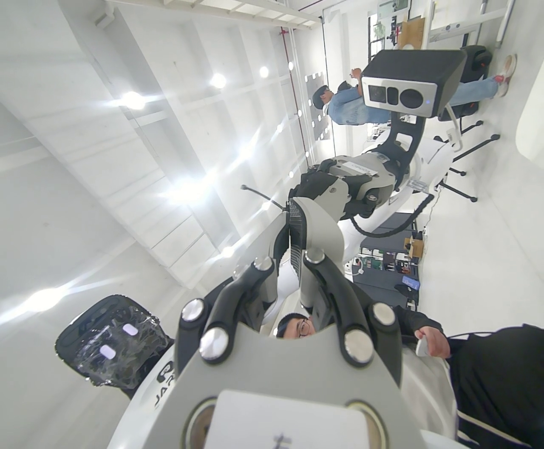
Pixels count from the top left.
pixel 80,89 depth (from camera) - 2.03 m
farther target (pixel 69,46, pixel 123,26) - Pixel 123,26
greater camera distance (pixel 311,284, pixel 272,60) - Pixel 272,60
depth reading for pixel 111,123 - 2.28 m
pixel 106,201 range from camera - 2.32 m
